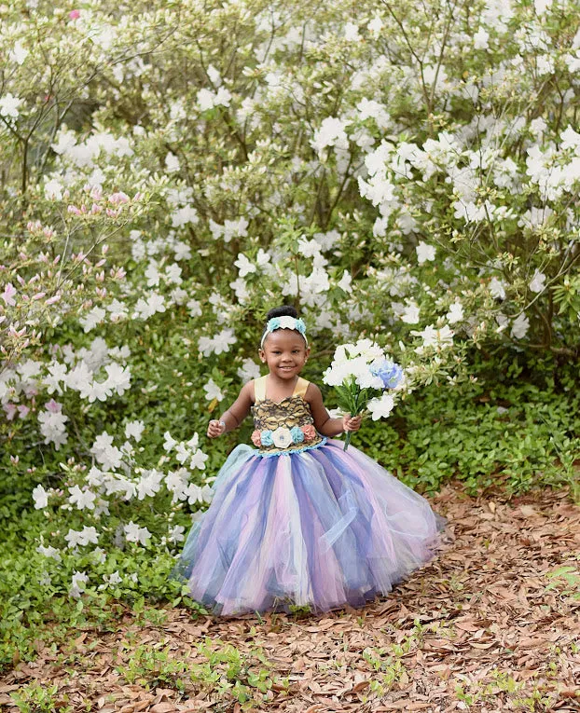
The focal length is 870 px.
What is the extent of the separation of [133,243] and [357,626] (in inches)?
130

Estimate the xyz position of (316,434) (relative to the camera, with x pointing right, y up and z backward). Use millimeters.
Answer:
(121, -357, -3973)

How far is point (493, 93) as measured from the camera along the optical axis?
466 centimetres

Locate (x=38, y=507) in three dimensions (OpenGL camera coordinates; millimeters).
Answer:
(-1205, -725, -4180)

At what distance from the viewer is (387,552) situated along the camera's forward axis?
3766mm

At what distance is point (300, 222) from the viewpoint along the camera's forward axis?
5.81m

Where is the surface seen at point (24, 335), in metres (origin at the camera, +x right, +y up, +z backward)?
(-1.17, 0.09, -3.85)

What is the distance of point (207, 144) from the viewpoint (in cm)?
556

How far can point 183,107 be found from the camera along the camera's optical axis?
5473mm

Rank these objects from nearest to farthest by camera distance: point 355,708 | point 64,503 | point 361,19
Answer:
1. point 355,708
2. point 64,503
3. point 361,19

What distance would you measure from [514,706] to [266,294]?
8.50ft

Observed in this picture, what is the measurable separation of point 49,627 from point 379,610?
4.64 feet

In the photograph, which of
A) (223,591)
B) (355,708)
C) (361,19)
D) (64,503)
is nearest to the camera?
(355,708)

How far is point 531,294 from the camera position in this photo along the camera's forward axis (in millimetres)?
4883

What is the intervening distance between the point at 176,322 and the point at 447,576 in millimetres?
2535

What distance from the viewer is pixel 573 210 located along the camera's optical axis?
4473mm

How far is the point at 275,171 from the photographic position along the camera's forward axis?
516cm

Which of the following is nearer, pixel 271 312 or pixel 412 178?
pixel 271 312

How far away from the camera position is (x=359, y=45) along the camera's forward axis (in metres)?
4.98

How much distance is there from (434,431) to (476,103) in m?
1.93

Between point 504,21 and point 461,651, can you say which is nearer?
point 461,651

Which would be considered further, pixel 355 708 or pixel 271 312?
pixel 271 312

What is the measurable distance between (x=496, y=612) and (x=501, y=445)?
147 cm
